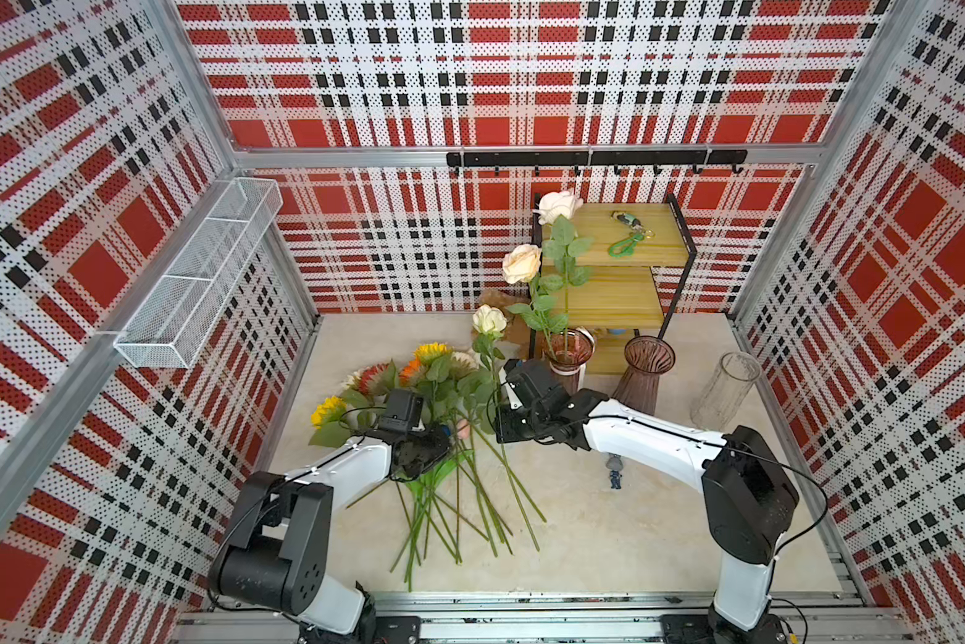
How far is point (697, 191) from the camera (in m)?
1.005
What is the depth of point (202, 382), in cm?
84.9
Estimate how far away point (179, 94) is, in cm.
79.6
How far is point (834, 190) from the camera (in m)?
0.929
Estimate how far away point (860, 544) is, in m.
0.868
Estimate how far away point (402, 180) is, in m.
0.980
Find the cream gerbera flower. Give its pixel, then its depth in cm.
(352, 379), 103.1 cm
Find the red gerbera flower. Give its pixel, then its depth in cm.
(372, 381), 98.8 cm
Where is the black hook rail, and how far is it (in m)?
(655, 159), 0.913 m
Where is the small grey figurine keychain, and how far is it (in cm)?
(615, 463), 94.8 cm
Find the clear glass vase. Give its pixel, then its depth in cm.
(735, 376), 86.7 cm
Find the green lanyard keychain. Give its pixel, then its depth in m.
(623, 248), 0.874 m
